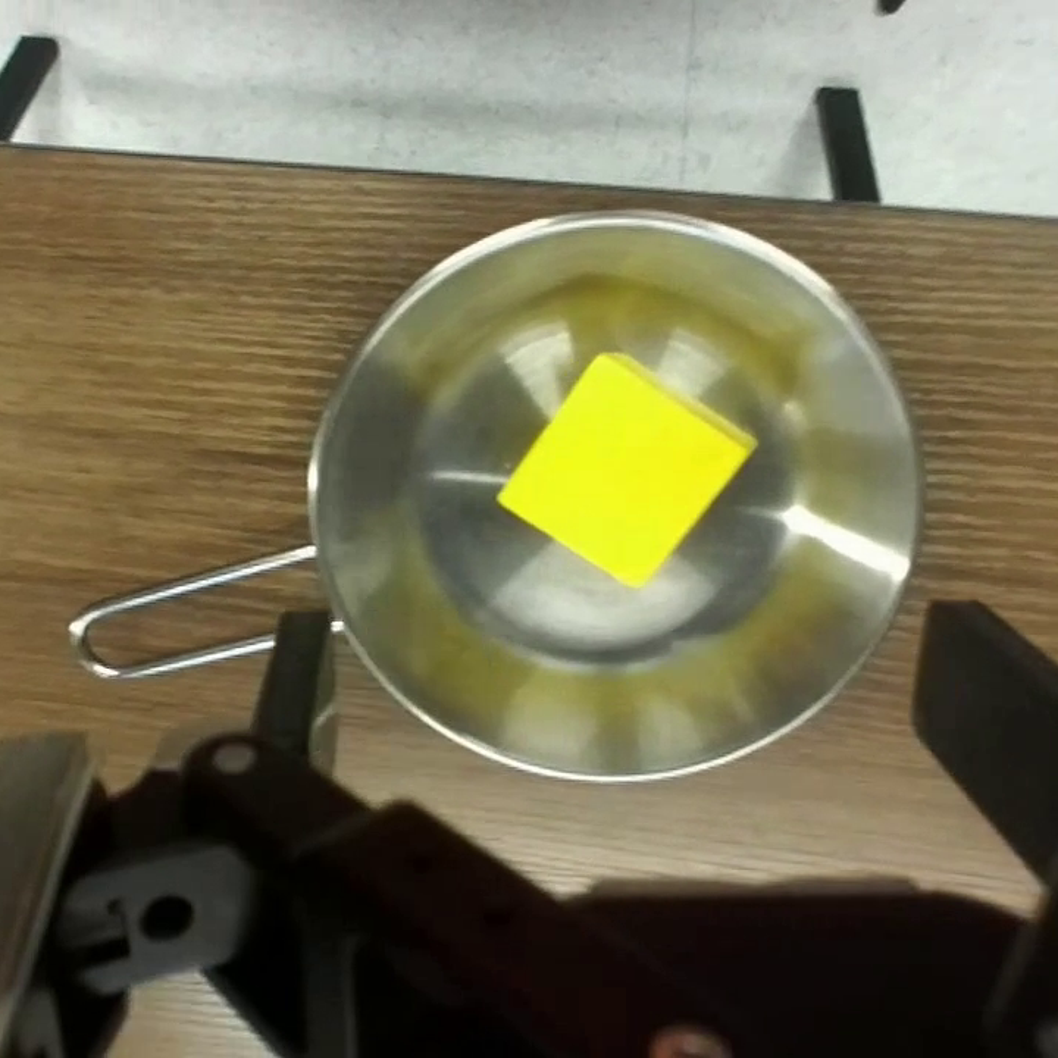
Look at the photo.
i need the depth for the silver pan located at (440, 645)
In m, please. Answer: 0.276m.
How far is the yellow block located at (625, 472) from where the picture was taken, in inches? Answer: 9.4in.
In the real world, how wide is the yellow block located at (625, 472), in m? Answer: 0.041m.
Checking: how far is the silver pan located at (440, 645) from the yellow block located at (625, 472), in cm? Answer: 6.9cm.
